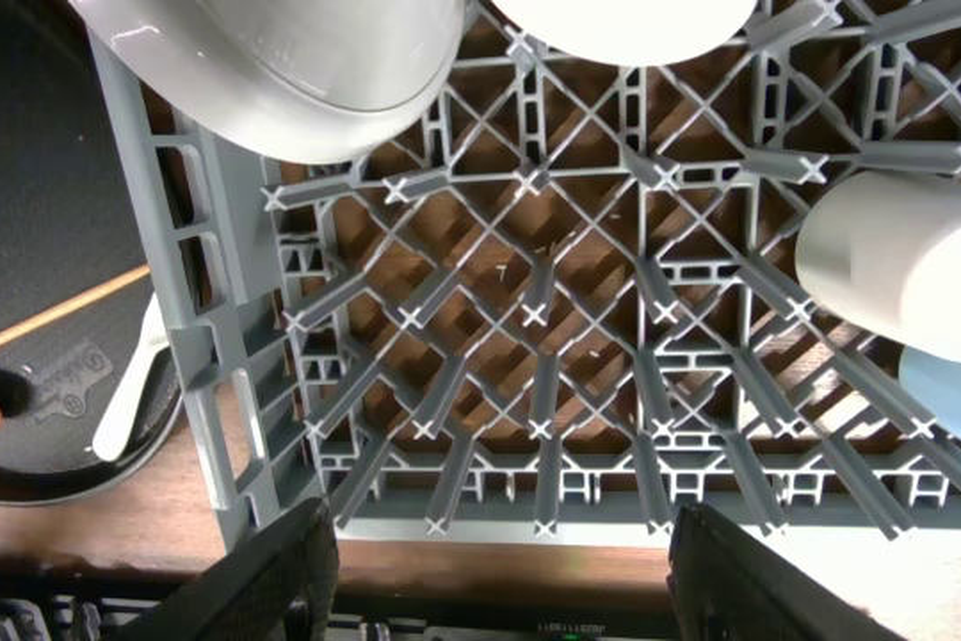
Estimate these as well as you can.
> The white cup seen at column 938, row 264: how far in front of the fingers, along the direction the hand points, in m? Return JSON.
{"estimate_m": 0.109}
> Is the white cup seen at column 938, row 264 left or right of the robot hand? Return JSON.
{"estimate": "right"}
